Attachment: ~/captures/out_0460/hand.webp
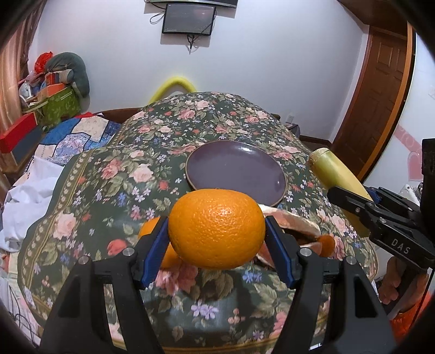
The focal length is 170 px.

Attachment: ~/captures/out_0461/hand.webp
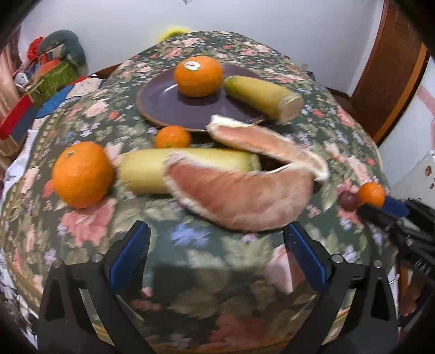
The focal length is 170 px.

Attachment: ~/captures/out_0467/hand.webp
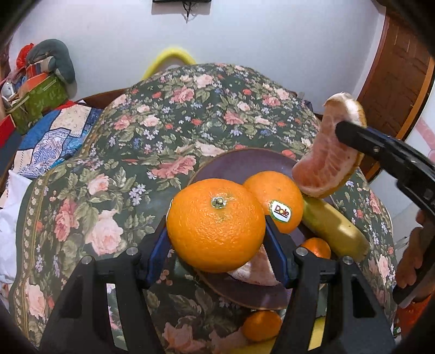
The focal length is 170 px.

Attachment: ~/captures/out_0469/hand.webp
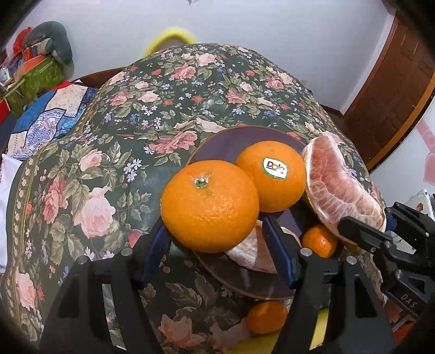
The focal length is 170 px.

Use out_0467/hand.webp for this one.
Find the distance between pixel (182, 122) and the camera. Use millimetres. 330 mm
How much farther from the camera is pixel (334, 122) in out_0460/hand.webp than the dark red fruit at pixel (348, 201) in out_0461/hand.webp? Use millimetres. 1702 mm
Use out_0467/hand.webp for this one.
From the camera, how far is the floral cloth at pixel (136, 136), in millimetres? 293 mm
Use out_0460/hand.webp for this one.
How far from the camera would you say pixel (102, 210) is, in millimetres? 204 mm
